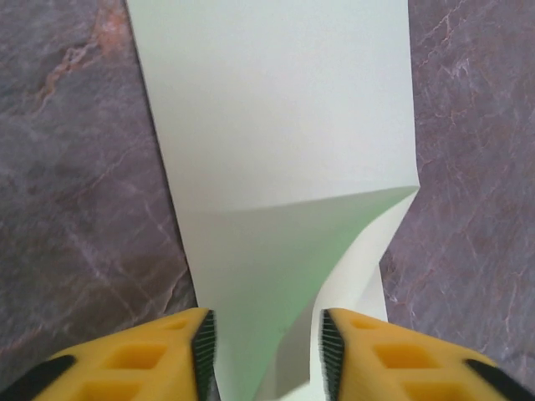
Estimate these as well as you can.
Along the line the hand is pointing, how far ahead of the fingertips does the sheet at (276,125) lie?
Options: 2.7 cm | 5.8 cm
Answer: 5.8 cm
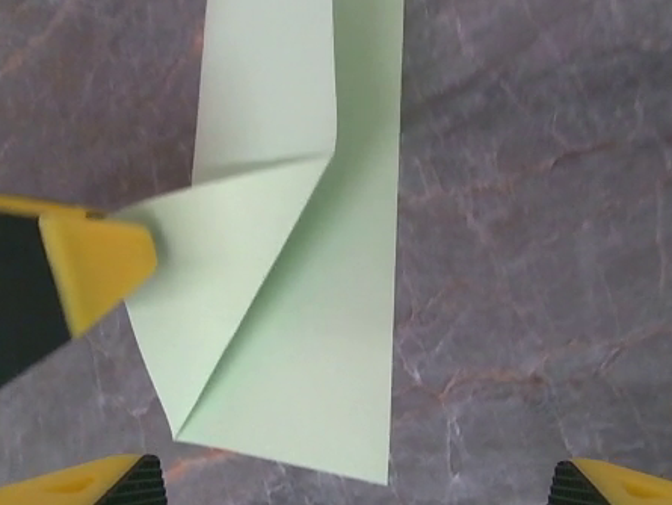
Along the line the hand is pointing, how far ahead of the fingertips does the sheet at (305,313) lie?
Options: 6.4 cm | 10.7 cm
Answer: 10.7 cm
